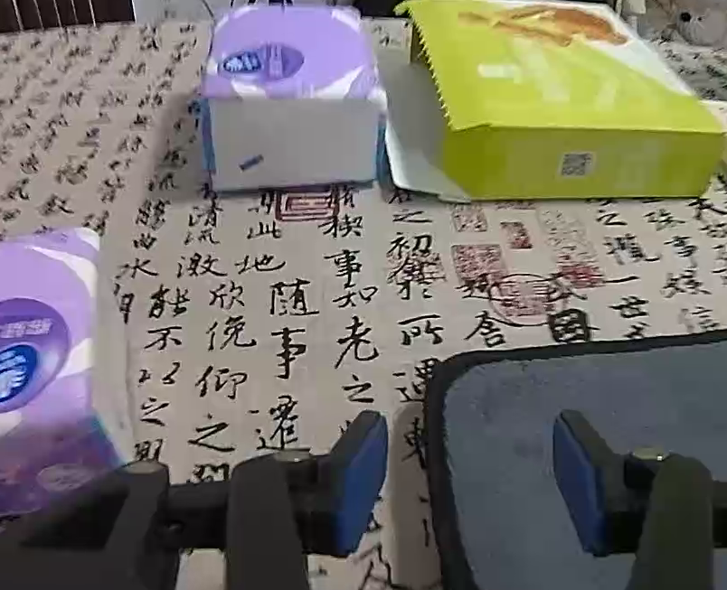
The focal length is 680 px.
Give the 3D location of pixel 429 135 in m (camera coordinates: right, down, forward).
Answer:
(0.041, -0.100, 0.417)

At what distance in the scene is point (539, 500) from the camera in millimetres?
227

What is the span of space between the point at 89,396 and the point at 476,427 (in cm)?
14.0

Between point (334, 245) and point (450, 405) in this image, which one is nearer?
point (450, 405)

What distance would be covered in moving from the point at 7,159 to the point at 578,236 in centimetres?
36.9

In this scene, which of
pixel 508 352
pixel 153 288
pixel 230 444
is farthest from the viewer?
pixel 153 288

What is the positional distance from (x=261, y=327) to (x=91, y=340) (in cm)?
10.1

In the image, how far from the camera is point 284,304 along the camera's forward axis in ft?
1.042

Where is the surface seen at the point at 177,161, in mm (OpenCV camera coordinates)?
(-117, -81, 404)

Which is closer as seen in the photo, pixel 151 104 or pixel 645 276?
pixel 645 276

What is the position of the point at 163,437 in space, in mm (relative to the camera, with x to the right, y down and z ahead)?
(-82, 58, 262)

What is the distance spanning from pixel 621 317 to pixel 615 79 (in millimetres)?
166

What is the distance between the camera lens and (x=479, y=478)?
0.234 m

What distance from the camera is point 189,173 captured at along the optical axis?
1.293ft

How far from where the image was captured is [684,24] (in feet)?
7.938

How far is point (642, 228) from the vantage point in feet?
1.198

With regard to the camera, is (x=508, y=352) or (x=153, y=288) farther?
(x=153, y=288)

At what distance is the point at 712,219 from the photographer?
14.74 inches

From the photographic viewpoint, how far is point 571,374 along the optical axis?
0.275 metres

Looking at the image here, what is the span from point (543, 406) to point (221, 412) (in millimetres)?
131

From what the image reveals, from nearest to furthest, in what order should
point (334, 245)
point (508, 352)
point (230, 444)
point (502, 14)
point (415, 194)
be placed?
1. point (230, 444)
2. point (508, 352)
3. point (334, 245)
4. point (415, 194)
5. point (502, 14)

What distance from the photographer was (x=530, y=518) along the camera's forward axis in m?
0.221

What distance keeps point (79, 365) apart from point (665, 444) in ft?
0.718
